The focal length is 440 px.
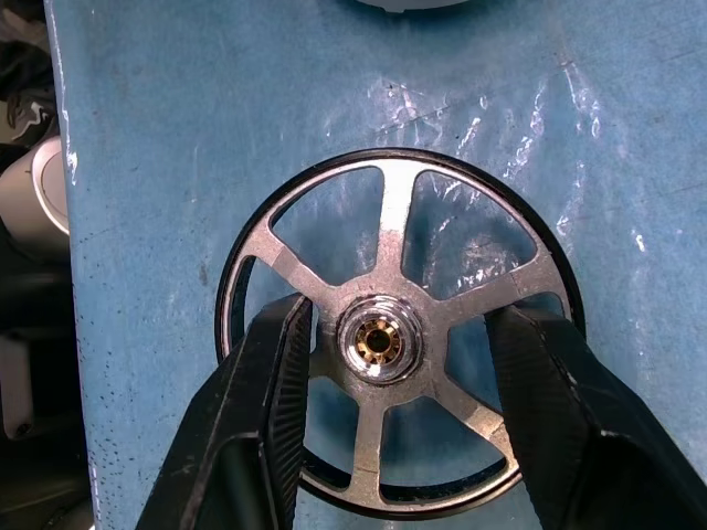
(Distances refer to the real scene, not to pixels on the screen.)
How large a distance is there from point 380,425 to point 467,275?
4.9cm

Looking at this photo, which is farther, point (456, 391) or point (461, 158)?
point (461, 158)

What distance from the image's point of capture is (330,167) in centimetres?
10.1

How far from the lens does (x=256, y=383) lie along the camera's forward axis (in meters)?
0.068

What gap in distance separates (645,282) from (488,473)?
0.208ft

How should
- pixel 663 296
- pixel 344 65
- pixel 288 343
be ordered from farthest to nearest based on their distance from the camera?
pixel 344 65
pixel 663 296
pixel 288 343

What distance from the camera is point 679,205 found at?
0.110m

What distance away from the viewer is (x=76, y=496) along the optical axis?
226mm

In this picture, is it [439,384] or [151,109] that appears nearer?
[439,384]

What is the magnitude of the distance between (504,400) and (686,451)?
2.16 inches

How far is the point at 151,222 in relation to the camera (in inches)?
5.81

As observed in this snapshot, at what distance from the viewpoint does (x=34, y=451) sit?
211 mm

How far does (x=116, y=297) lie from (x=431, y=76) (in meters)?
0.126

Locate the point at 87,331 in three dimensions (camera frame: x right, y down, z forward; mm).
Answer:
(-91, 23, 151)

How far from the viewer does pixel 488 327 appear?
3.97 inches

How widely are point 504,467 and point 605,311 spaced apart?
0.049 metres

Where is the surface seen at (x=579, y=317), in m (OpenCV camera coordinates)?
(0.049, 0.011, 0.092)

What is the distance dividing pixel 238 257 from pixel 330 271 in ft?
0.116

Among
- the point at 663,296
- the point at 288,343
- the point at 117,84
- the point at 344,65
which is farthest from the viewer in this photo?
the point at 117,84

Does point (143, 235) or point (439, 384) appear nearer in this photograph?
point (439, 384)

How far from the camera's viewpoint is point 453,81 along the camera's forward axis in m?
0.128

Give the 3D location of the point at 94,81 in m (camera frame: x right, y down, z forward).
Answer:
(-0.095, -0.070, 0.161)

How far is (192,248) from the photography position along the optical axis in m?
0.142
